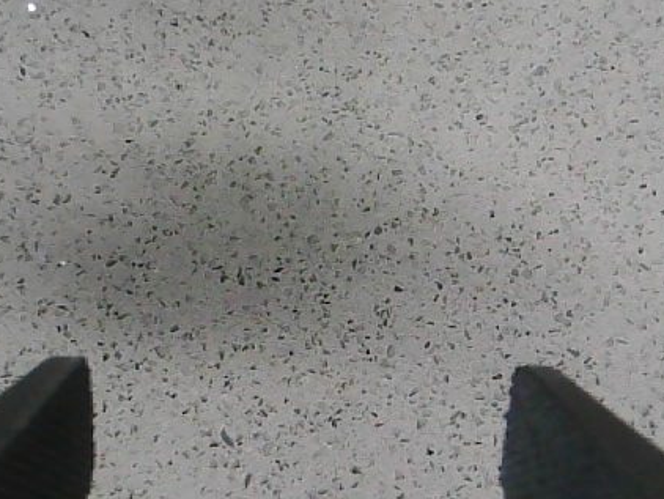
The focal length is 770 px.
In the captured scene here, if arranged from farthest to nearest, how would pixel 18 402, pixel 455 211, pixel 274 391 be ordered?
pixel 455 211, pixel 274 391, pixel 18 402

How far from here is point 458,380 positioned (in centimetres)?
24.9

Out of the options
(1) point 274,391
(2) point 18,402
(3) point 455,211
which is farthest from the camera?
(3) point 455,211

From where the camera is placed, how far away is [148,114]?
26.3cm

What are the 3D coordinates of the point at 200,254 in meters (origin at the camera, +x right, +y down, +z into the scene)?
(-0.043, 0.002, 0.252)

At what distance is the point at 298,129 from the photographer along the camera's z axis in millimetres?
267

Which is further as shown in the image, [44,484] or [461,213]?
[461,213]

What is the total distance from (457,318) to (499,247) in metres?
0.029

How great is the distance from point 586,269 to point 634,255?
18 millimetres

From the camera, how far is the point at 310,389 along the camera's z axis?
244 millimetres

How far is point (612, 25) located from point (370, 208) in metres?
0.115

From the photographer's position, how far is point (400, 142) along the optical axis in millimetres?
269

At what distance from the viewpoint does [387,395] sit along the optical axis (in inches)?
9.68

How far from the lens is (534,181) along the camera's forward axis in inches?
10.59

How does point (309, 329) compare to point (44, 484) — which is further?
point (309, 329)

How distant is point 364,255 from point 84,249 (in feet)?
0.300

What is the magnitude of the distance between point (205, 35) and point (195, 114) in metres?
0.031

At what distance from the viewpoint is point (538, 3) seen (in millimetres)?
288

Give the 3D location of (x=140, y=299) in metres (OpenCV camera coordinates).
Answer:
(-0.061, 0.016, 0.247)

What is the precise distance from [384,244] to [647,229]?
0.090m

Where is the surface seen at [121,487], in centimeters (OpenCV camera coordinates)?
(-6.3, 7.1, 23.2)

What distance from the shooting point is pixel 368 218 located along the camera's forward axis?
0.260 meters

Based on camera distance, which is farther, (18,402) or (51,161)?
(51,161)
